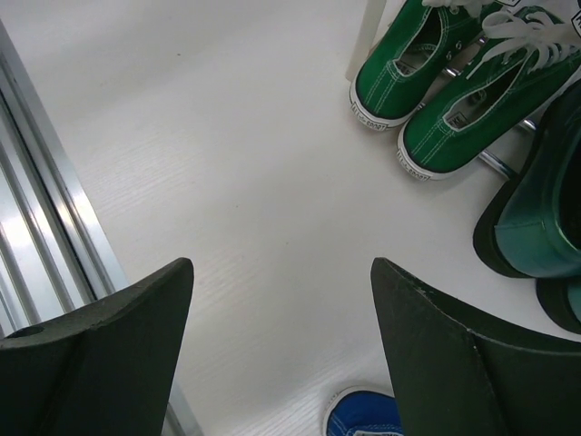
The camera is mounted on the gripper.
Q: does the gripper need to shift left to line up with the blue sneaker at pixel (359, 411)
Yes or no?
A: No
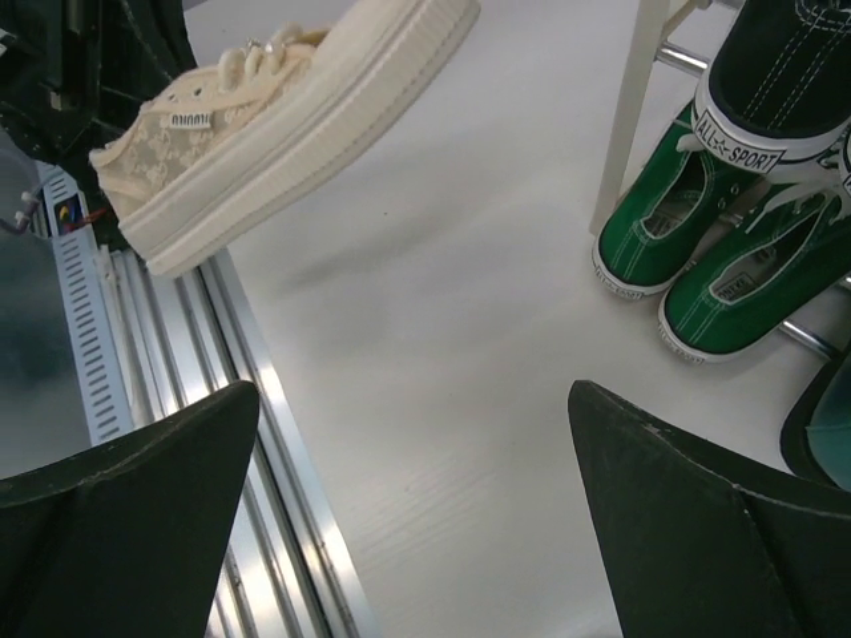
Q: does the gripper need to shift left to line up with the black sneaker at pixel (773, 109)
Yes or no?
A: No
